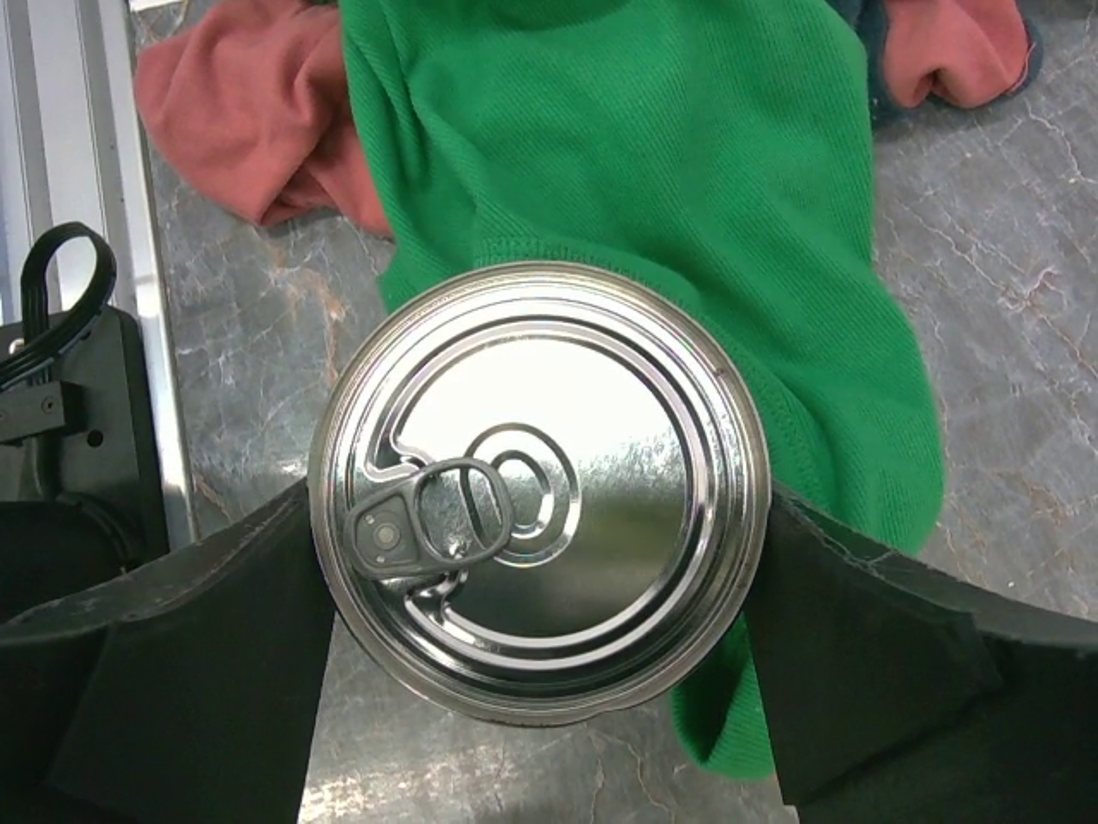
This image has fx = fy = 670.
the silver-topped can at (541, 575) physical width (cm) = 8
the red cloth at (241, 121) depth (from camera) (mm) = 226
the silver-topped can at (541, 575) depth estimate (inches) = 5
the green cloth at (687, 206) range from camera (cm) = 20
